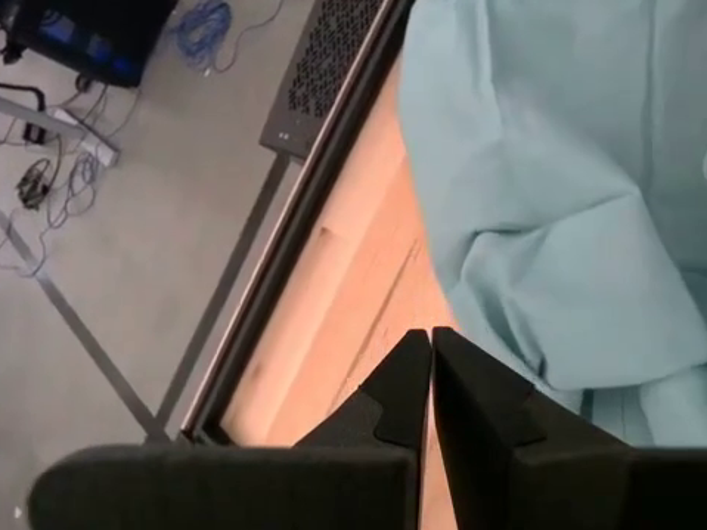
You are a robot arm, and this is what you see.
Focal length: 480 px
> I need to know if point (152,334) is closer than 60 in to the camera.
No.
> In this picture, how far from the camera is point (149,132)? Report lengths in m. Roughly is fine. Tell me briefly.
The estimated depth of point (149,132) from the camera is 2.13 m.
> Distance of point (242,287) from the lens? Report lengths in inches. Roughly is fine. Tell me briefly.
The depth of point (242,287) is 64 in.
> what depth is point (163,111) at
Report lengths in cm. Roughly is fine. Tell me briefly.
The range from the camera to point (163,111) is 209 cm.
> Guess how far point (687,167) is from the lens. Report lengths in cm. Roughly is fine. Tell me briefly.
Seen from the camera, point (687,167) lies at a depth of 26 cm.
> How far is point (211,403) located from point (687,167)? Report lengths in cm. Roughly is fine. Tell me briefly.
Going straight from point (211,403) to point (687,167) covers 41 cm.
